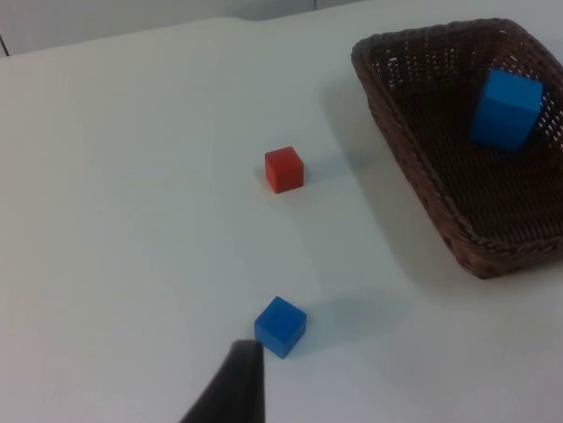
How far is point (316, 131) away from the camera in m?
0.602

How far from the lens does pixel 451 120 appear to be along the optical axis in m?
0.597

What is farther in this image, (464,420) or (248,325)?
(248,325)

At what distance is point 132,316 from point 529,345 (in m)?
0.308

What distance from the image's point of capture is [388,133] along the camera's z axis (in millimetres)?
543

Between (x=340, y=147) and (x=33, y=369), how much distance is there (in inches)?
13.58

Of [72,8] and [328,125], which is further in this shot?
[72,8]

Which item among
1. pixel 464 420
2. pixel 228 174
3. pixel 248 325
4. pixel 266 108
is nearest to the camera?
pixel 464 420

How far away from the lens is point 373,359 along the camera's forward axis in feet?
1.404

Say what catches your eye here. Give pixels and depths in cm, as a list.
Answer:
- blue cube (507, 110): 53.1 cm
- basket (401, 141): 49.6 cm

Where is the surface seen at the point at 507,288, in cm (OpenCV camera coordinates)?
(18.5, 6.3, 46.8)

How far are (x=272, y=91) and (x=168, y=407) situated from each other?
374mm

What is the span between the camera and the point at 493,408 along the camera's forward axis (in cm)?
40.2

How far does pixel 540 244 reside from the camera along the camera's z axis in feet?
1.357

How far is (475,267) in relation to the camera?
45.8 centimetres

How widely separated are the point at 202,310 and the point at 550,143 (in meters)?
0.369

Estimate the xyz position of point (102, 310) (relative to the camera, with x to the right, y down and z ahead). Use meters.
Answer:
(-0.144, 0.079, 0.460)

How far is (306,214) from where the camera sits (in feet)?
1.723
